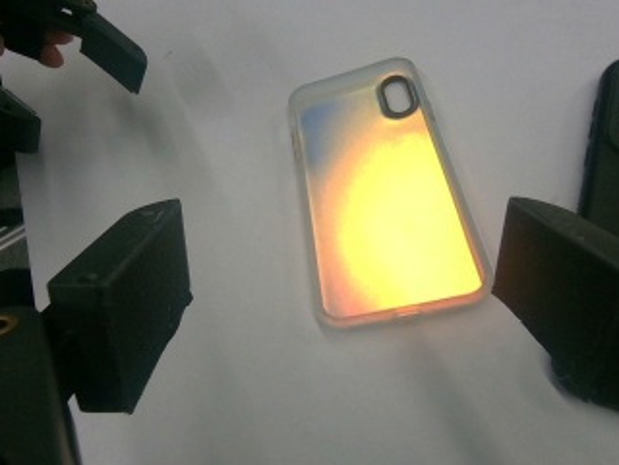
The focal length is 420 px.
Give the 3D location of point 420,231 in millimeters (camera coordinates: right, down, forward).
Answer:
(51, 0, 193)

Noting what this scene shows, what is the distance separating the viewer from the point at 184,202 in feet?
0.79

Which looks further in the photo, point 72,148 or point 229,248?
point 72,148

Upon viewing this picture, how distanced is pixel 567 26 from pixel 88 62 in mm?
341

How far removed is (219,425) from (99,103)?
248 mm

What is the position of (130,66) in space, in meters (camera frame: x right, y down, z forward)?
(-0.098, -0.091, 0.231)

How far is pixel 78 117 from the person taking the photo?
306 millimetres

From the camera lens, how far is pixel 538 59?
0.739 ft

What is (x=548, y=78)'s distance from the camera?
217 millimetres

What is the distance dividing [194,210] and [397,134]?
0.12 m

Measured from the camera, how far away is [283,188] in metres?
0.23

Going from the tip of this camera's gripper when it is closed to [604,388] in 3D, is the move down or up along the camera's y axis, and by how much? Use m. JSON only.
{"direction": "down", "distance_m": 0.020}

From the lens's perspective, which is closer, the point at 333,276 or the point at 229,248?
the point at 333,276

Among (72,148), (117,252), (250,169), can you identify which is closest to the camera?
(117,252)

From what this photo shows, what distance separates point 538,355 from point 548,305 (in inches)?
3.36

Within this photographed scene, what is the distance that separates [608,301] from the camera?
70 mm

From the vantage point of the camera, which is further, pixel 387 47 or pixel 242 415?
pixel 387 47

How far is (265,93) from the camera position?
266mm

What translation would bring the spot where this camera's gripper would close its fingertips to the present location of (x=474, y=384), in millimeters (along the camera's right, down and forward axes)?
(52, 50, 44)

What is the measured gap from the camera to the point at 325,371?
17.3 centimetres

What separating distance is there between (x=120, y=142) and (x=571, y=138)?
263 mm

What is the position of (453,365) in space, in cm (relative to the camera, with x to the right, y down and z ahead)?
(5.6, 5.1, 16.1)

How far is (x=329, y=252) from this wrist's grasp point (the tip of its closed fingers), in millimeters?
87

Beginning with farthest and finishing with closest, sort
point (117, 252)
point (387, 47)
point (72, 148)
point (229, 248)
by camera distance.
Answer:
point (72, 148), point (387, 47), point (229, 248), point (117, 252)

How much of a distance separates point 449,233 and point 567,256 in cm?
11.0

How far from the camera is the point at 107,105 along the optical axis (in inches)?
11.97

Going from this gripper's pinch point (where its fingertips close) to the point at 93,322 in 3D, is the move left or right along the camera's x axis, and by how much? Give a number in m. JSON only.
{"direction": "left", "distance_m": 0.044}
